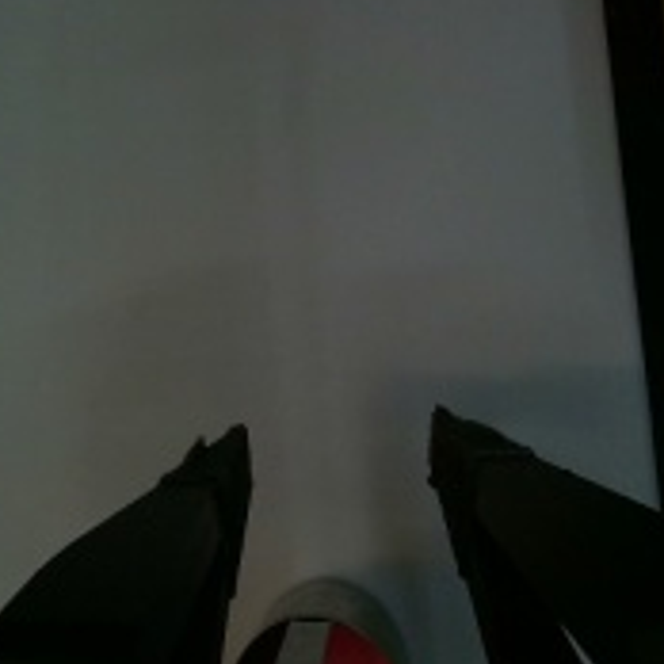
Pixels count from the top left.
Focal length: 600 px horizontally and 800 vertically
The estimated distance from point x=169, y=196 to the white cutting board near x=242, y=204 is 1.1 inches.
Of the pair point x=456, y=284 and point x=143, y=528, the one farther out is point x=456, y=284.
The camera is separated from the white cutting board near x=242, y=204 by 8.5 inches.
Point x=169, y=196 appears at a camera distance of 8.7 inches.
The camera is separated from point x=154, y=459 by 8.3 inches.
